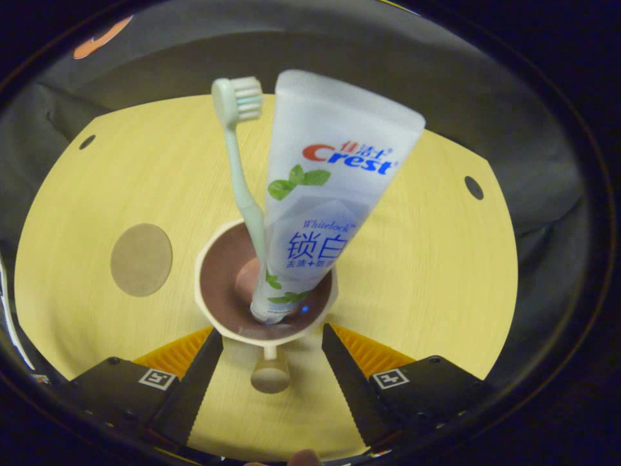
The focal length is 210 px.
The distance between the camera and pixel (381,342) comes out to one hundred seventy-nine millimetres.
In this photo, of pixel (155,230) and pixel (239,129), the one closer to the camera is pixel (155,230).
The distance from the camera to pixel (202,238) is one hundred ninety-five millimetres.
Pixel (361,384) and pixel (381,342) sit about one hundred twenty-nine millimetres from each other.
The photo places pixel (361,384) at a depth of seventy millimetres.
